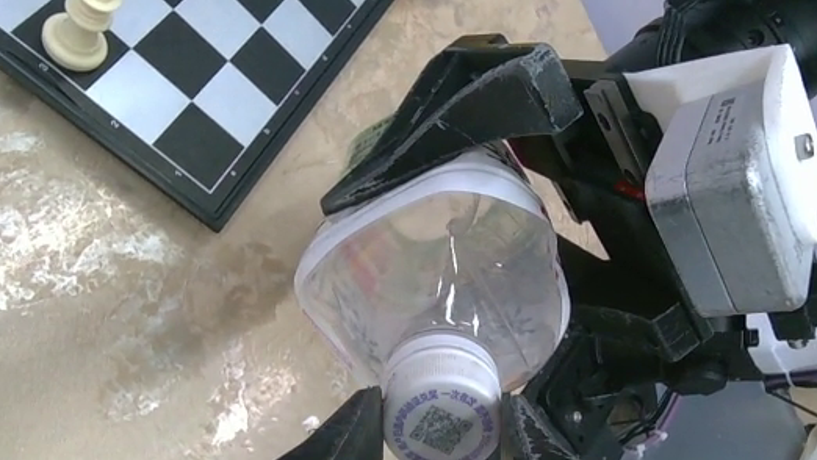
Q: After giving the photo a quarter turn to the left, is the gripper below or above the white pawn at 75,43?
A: Above.
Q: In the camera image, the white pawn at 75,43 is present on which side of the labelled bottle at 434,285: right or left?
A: Left.
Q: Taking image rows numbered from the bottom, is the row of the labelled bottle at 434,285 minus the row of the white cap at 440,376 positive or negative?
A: Positive.
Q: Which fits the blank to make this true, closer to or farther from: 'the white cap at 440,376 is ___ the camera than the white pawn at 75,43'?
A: Closer to.
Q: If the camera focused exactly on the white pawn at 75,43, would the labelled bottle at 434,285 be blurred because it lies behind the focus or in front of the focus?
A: In front of the focus.
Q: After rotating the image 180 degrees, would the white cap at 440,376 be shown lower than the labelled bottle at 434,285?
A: No.
